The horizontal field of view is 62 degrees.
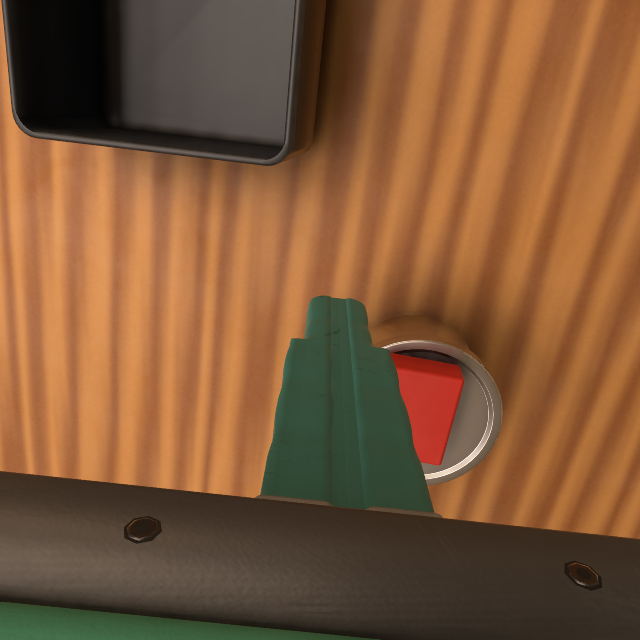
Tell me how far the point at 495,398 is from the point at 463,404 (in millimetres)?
16

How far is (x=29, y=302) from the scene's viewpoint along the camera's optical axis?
0.344m

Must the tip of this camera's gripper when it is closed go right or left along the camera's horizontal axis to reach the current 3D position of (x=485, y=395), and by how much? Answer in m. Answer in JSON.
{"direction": "right", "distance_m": 0.080}

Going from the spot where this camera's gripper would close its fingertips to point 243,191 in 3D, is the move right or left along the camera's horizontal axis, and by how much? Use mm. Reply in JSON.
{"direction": "left", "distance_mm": 50}

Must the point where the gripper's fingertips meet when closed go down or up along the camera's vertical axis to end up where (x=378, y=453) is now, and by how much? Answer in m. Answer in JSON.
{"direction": "down", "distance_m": 0.025}

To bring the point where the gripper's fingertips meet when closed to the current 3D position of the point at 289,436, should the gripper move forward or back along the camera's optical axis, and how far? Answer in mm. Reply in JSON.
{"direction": "back", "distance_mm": 96}

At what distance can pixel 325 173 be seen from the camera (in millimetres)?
295

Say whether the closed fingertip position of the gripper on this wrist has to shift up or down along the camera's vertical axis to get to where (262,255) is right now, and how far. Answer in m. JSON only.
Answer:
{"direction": "up", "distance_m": 0.041}

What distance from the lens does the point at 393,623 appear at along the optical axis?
0.198ft

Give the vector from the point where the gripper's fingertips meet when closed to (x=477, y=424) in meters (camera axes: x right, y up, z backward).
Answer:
(0.077, -0.053, -0.070)

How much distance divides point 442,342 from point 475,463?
73mm

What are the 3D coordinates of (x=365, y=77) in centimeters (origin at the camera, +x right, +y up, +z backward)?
(2.4, 12.7, -27.6)

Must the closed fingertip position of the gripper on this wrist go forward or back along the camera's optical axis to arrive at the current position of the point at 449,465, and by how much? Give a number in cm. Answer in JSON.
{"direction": "forward", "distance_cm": 8.1}

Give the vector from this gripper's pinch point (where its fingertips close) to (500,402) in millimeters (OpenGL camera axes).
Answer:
(87, -40, -62)

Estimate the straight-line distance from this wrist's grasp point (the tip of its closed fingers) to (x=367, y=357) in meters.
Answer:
0.057

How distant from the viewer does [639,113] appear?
26.8 centimetres

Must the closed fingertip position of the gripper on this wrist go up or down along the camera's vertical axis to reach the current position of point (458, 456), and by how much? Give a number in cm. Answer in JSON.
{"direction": "down", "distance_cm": 7.2}

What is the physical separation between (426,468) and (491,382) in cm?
6.2

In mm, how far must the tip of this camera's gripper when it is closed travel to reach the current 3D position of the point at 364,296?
113

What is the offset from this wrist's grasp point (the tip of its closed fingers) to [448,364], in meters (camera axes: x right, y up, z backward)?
(0.058, -0.020, -0.054)
